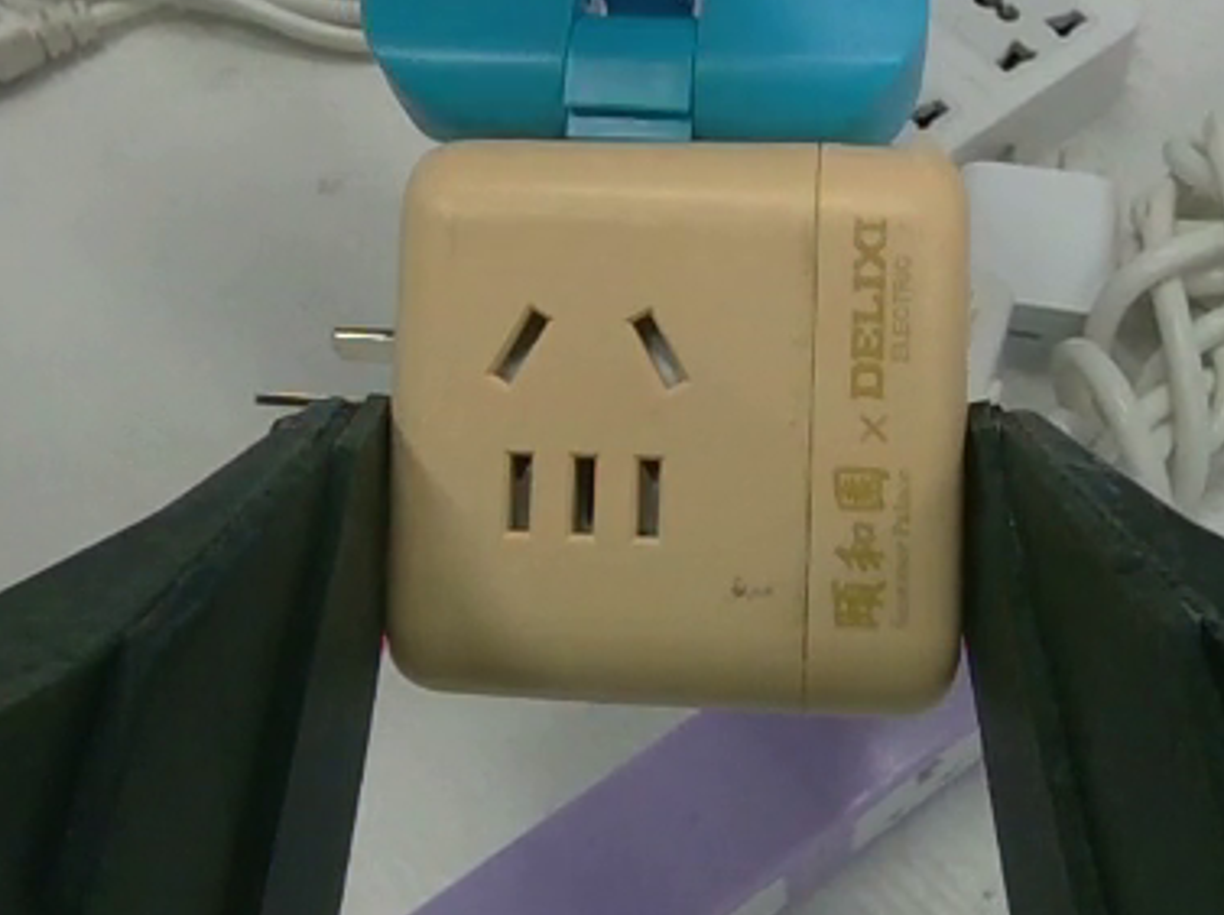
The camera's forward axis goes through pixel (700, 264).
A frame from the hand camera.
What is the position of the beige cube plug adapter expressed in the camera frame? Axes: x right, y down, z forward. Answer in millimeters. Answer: (-1, 3, 136)
